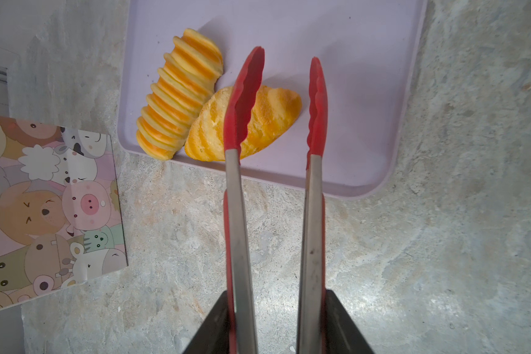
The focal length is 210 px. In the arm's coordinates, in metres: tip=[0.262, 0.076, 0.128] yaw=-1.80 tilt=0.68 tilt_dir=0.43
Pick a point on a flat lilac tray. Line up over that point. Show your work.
Flat lilac tray: at (344, 33)
Spot straight below the gripper: (274, 303)
Error right in the image: about 0.021 m
Error up in the image: about 0.184 m
Image right, in the arm's axes = (cos(yaw), sin(yaw)) = (cos(-1.80), sin(-1.80)) = (-0.227, -0.974)
Image up, in the arm's axes = (-sin(yaw), cos(yaw)) = (0.974, -0.227)
Move = error right * image right + error up * image up = 0.021 * (-0.227, -0.974) + 0.184 * (0.974, -0.227) = (0.174, -0.062) m
Target = tip + move = (0.262, 0.076) + (0.174, -0.062) = (0.436, 0.014) m
Length of the move = sqrt(0.174^2 + (-0.062)^2) = 0.185 m
Lined up before the move (within 0.02 m)? 0.185 >= 0.02, so no
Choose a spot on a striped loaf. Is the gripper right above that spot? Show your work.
Striped loaf: at (181, 94)
Spot straight below the gripper: (274, 303)
Error right in the image: about -0.148 m
Error up in the image: about 0.152 m
Image right, in the arm's axes = (cos(yaw), sin(yaw)) = (cos(-1.80), sin(-1.80)) = (-0.227, -0.974)
Image up, in the arm's axes = (-sin(yaw), cos(yaw)) = (0.974, -0.227)
Move = error right * image right + error up * image up = -0.148 * (-0.227, -0.974) + 0.152 * (0.974, -0.227) = (0.182, 0.110) m
Target = tip + move = (0.262, 0.076) + (0.182, 0.110) = (0.444, 0.186) m
Length of the move = sqrt(0.182^2 + 0.110^2) = 0.213 m
Lined up (within 0.02 m)? 0.213 >= 0.02, so no
